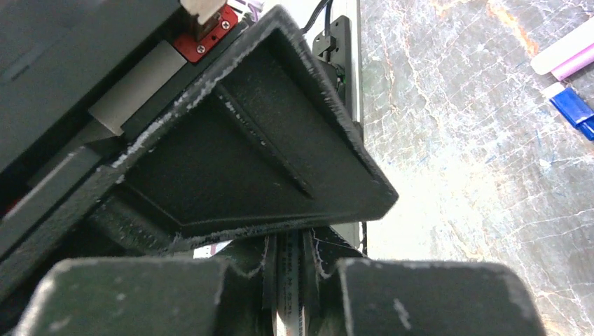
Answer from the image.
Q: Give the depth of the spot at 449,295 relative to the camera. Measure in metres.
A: 0.03 m
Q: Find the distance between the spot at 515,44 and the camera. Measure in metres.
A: 0.23 m
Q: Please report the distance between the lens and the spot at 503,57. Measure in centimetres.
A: 23 cm
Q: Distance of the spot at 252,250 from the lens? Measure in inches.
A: 3 in
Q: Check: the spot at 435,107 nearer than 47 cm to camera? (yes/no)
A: yes
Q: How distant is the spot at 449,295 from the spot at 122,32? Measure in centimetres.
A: 7 cm
